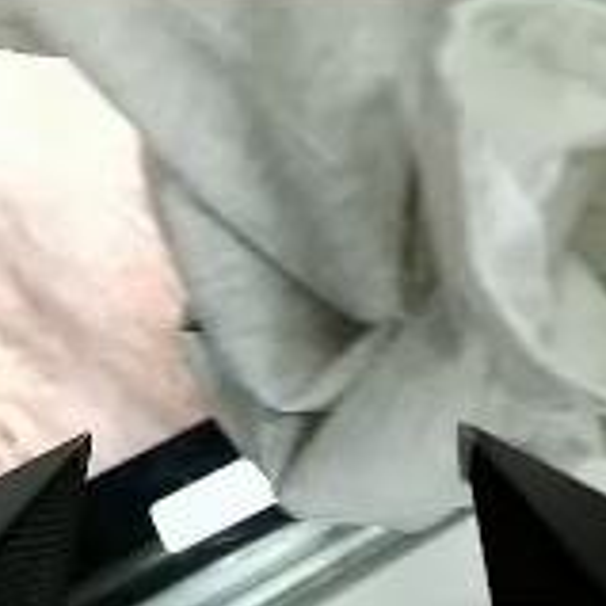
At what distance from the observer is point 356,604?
0.46m

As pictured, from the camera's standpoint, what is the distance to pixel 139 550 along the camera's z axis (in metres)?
0.41

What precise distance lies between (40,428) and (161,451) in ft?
0.18

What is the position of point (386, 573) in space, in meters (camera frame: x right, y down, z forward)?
(0.043, 0.138, 0.466)

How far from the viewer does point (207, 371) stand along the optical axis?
0.38 metres

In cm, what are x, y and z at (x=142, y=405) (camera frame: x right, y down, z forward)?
(-6.9, 4.4, 39.0)

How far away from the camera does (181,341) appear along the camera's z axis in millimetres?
387

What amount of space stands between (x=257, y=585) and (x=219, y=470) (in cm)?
6.6

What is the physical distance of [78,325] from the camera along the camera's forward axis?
0.37m

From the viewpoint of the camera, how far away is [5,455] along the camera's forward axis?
1.212ft

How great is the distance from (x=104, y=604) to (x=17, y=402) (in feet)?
0.35

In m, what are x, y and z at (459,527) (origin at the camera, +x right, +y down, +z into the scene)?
(0.081, 0.117, 0.478)

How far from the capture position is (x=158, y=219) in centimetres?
36.4

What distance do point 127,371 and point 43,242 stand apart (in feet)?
0.22

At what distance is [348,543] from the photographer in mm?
453

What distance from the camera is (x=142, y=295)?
0.38 m

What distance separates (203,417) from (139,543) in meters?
0.07

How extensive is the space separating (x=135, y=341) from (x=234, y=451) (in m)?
0.07
